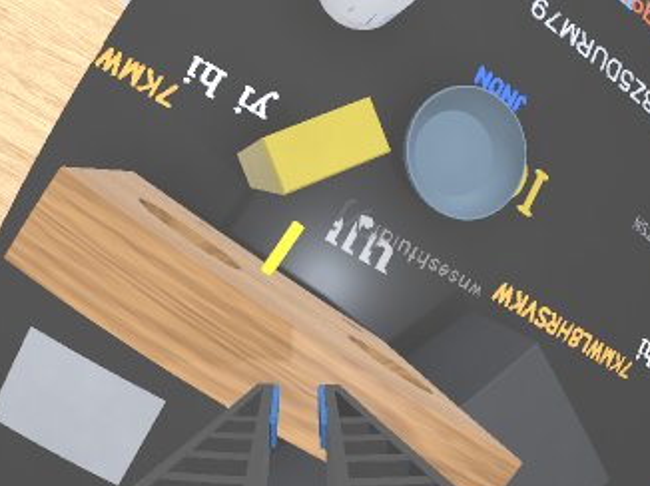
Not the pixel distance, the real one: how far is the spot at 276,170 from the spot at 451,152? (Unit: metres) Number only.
0.195
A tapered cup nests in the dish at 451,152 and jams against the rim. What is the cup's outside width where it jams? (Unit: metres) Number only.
0.080
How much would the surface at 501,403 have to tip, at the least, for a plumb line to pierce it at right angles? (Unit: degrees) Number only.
0
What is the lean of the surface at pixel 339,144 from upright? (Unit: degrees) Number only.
90
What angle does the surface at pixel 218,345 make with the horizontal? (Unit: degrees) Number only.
0
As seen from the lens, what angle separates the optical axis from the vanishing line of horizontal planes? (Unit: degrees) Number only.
76
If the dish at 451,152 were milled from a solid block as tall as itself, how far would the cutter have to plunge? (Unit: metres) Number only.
0.022
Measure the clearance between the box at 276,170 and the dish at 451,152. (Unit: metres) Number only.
0.050
